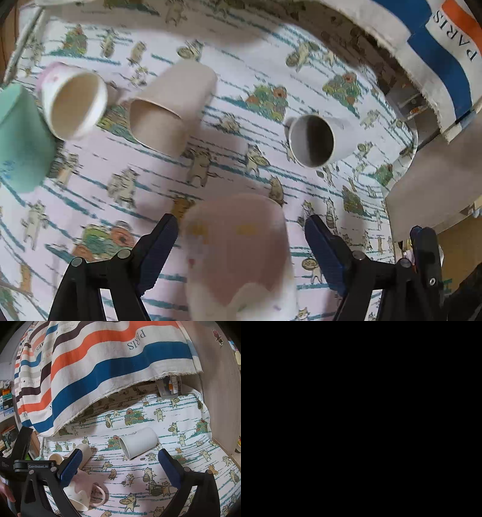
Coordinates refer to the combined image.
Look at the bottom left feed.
**Question:** Estimate the white cup at pixel (138, 444)'s real width, not how big it looks in the image.
**Answer:** 7.1 cm

**Question:** Find the real distance, not the image one, between the white cup at pixel (138, 444) and the striped cloth at pixel (105, 366).
**Answer:** 25.4 cm

